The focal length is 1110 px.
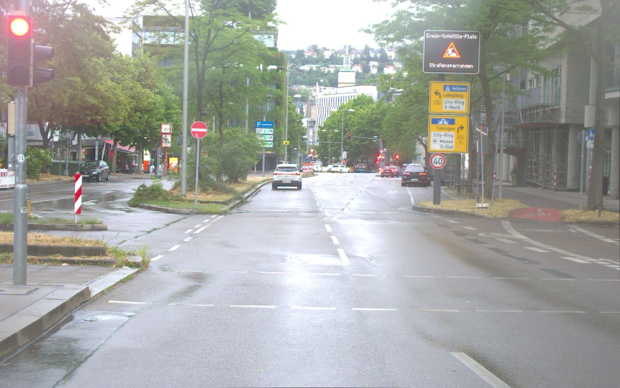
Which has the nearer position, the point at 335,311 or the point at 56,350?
the point at 56,350

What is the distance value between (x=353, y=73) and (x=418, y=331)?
103 ft

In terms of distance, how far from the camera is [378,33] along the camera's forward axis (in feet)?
158

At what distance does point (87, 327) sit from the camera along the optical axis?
10830mm

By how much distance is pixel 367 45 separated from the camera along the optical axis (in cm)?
4179

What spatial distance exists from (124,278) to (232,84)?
44.2 meters

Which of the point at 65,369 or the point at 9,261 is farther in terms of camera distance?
the point at 9,261

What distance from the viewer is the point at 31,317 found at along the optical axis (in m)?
10.2

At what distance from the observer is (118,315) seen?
1150 cm

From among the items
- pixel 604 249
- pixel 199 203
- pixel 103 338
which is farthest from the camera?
pixel 199 203

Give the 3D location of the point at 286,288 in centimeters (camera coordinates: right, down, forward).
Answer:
(-29, 130, 1474)

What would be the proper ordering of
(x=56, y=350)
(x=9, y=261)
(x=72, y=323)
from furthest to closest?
(x=9, y=261), (x=72, y=323), (x=56, y=350)

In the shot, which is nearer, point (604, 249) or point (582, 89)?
point (604, 249)

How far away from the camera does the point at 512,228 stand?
3136 cm

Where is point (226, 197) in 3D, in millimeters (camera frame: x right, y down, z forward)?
(-3229, 279, 44050)

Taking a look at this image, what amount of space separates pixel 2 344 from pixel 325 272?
28.2 ft

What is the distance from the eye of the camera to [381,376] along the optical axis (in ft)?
28.0

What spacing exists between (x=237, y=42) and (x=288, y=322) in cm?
3769

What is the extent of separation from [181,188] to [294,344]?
1554 inches

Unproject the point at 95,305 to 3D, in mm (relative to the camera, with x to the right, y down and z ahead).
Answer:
(-2341, 1255, 12174)

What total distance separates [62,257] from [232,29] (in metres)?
40.2

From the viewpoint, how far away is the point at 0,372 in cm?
853

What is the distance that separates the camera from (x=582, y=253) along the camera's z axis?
74.9ft
